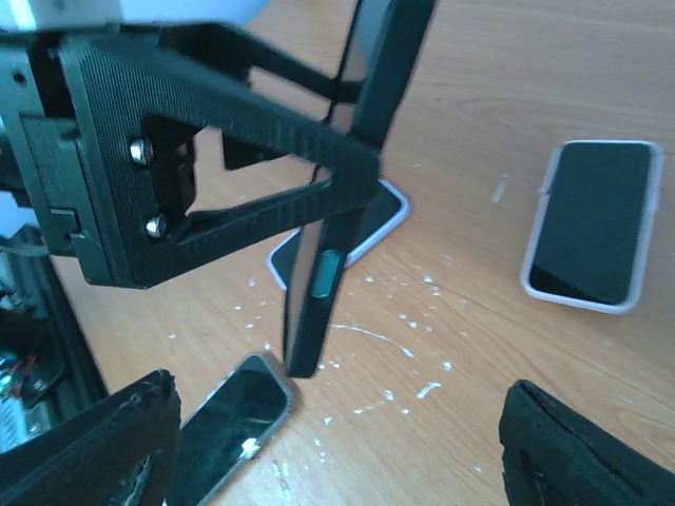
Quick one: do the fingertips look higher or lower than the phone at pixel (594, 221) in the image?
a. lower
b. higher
a
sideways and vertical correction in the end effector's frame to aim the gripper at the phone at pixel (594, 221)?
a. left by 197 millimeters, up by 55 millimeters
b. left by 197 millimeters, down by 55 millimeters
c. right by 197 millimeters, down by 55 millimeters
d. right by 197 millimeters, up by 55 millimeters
c
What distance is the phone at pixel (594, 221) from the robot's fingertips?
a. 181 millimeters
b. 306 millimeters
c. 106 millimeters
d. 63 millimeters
b
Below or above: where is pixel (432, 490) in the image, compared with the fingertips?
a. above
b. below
b
